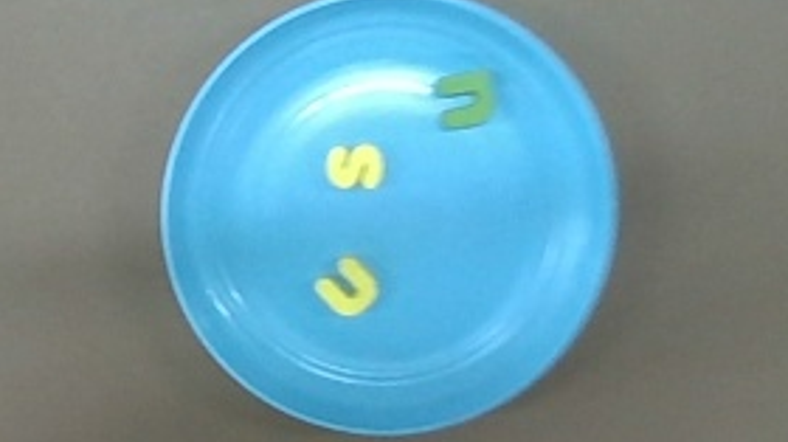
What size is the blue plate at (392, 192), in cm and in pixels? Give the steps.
Real size ≈ 19.7 cm
Edges: (230, 371), (551, 51)
Size in pixels = sqrt((551 - 230)^2 + (371 - 51)^2) = 453 px
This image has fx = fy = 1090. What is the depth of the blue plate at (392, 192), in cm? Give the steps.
Depth = focal length * real size / size in pixels = 1090 * 19.7 / 453 = 47.4 cm
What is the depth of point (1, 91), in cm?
49.9
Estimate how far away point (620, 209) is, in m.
0.493
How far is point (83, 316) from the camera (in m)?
0.525
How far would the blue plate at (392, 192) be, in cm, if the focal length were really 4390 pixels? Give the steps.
Depth = focal length * real size / size in pixels = 4390 * 19.7 / 453 = 190.9 cm
